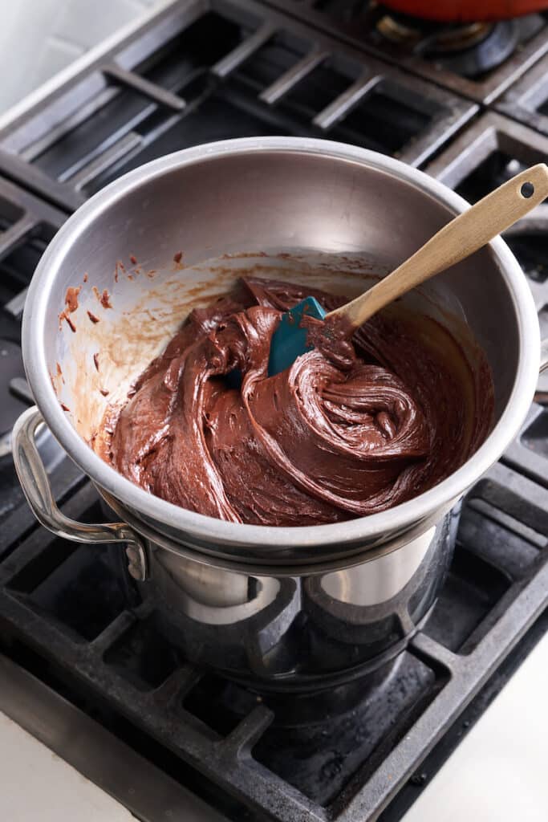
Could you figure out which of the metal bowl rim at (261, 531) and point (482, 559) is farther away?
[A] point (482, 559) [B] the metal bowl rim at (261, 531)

[A]

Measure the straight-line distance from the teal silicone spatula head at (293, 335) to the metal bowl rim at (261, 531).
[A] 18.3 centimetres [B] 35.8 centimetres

[A]

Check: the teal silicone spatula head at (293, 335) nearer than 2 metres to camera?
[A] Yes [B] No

[A]

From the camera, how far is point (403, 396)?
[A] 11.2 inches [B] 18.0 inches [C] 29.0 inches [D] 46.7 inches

[C]

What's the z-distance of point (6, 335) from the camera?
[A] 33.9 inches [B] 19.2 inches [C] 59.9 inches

[A]

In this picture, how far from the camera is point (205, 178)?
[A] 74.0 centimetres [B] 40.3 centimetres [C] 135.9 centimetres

[A]

